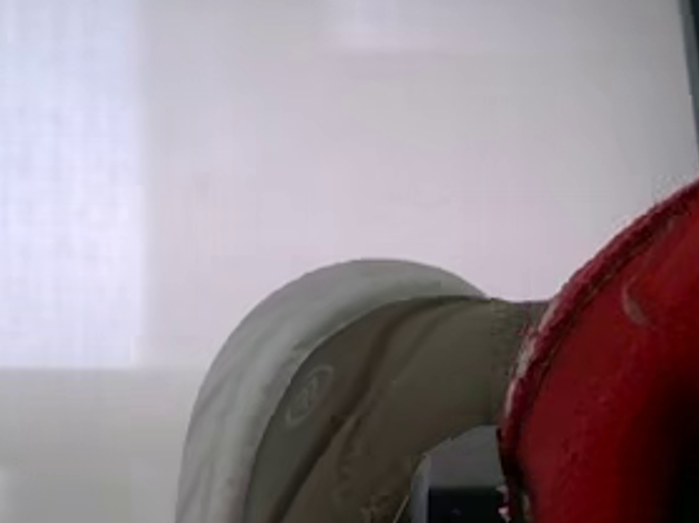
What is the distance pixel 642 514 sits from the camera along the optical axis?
63mm

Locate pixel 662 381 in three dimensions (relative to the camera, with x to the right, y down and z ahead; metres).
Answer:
(0.022, 0.008, 0.066)

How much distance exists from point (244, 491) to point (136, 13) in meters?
0.679

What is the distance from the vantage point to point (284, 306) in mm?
129

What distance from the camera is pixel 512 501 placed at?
0.246 feet

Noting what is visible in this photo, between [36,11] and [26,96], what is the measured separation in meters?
0.061

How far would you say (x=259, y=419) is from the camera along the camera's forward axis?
10.8 cm

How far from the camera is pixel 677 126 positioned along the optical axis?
87.0 centimetres

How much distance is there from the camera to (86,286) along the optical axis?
0.685 meters

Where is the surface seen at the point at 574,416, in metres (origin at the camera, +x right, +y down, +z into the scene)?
(0.016, 0.011, 0.070)

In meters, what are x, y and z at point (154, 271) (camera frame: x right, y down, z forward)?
(-0.133, 0.009, 0.703)

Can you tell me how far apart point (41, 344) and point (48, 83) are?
177mm

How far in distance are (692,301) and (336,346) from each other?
56 mm

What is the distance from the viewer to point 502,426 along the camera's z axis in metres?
0.083

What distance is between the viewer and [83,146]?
0.705 metres

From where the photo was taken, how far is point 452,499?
0.076 m
